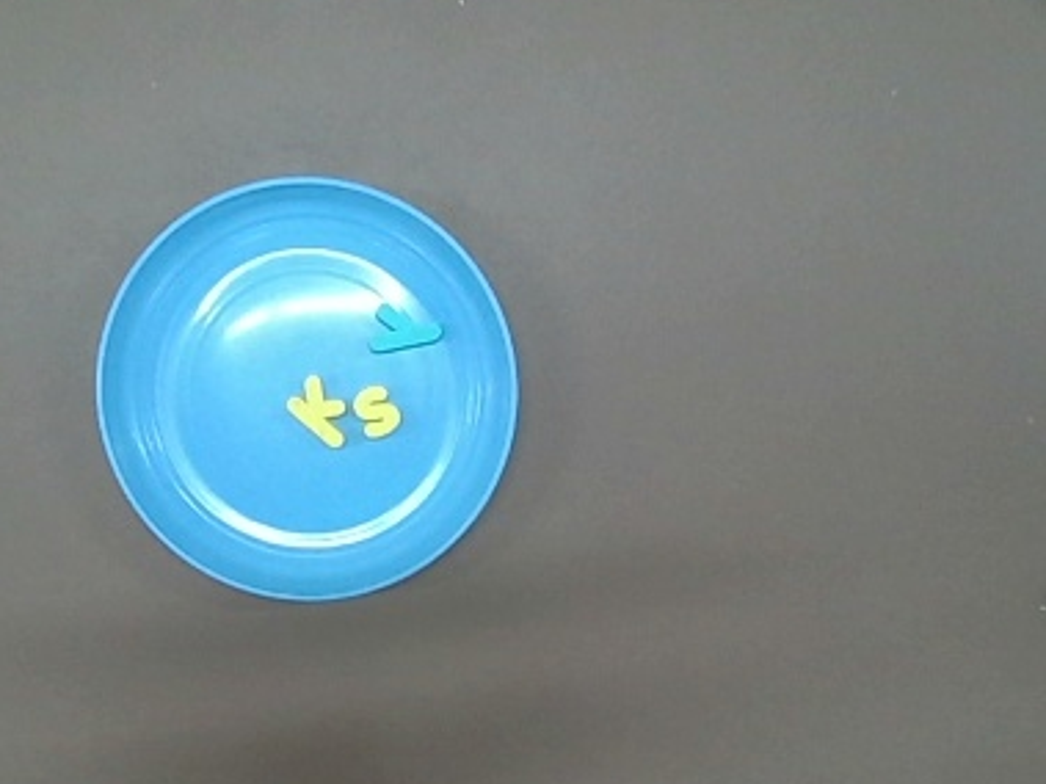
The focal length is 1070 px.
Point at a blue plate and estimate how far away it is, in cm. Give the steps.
Location: (307, 368)
Opposite edges: (97, 390), (517, 390)
Size in pixels = 517 - 97 = 420 px
Physical size: about 19.7 cm
Depth = focal length * physical size / size in pixels = 1070 * 19.7 / 420 = 50.2 cm
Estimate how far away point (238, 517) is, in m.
0.525
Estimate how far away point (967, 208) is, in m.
0.526
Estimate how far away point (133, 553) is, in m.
0.535
